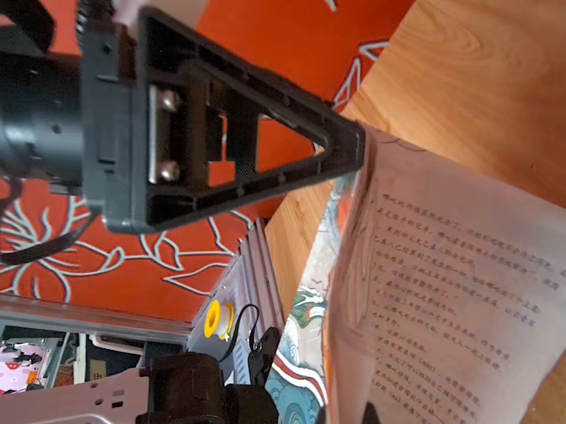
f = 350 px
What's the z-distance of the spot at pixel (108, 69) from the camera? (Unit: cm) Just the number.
13.4
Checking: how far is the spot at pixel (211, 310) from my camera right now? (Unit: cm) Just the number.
61.8
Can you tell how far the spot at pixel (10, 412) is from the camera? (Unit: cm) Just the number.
31.9
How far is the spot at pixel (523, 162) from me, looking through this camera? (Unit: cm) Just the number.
24.3
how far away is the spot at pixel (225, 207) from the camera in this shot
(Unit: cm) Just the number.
12.7
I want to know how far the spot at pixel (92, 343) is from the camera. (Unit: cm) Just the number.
69.4
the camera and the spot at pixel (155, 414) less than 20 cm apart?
no
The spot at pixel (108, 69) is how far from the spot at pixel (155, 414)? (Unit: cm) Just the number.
28.9
